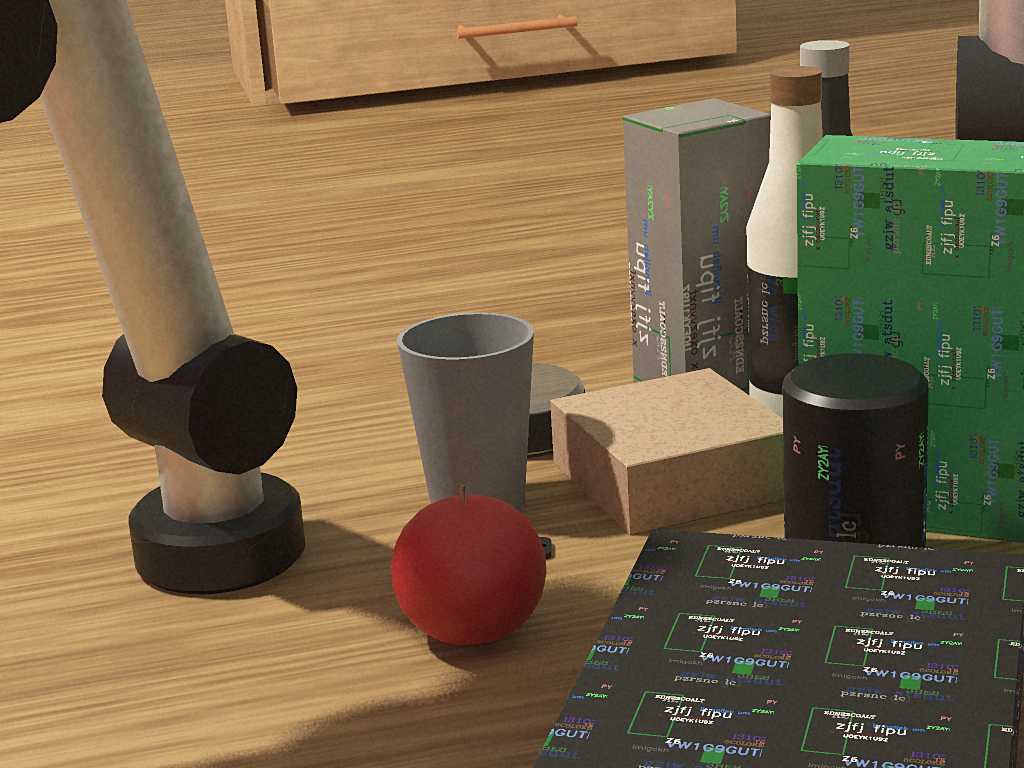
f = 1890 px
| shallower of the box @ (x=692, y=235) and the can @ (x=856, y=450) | The can. |
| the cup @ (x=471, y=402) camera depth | 105.1 centimetres. |
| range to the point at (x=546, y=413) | 116.4 centimetres. |
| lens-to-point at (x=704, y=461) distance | 106.5 centimetres. |
